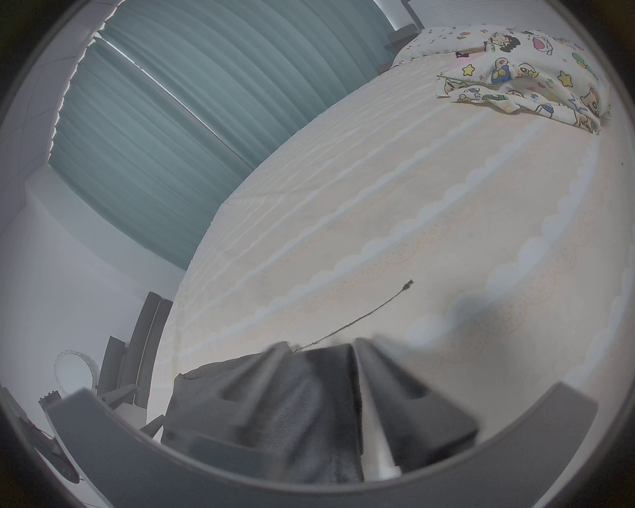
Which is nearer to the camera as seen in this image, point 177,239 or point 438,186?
point 438,186

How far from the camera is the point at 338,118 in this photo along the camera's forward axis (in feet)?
1.621

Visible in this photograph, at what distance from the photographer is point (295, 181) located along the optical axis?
352 millimetres

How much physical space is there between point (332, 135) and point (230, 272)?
417mm

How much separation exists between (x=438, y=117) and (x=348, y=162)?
6.30 inches

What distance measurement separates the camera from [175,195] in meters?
1.314

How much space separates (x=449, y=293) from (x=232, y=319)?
0.249 metres

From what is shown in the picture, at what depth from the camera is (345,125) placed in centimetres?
39.3

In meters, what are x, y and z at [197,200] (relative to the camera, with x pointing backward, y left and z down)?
(-1.413, 1.158, -0.525)

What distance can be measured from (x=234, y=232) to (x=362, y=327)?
0.422 metres

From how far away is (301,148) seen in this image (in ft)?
1.717

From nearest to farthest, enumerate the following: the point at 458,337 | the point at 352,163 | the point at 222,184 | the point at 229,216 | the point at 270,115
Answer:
the point at 458,337 → the point at 352,163 → the point at 229,216 → the point at 270,115 → the point at 222,184

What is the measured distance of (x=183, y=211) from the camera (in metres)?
1.447

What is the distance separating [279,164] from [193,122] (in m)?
1.139

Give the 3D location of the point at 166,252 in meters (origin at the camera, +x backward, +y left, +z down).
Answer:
(-1.713, 1.878, -0.029)

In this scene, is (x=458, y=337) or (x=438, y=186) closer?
(x=458, y=337)

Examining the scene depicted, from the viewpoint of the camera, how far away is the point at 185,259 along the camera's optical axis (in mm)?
1865

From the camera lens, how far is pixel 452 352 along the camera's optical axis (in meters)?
0.070

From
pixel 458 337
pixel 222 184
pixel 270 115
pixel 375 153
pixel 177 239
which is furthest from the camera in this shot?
pixel 177 239

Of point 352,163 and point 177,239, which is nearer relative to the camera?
point 352,163

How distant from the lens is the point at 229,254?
1.203ft

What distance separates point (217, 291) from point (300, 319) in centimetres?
23.7

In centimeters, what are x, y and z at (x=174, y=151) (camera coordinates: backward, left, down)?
(-105.1, 121.6, -87.4)
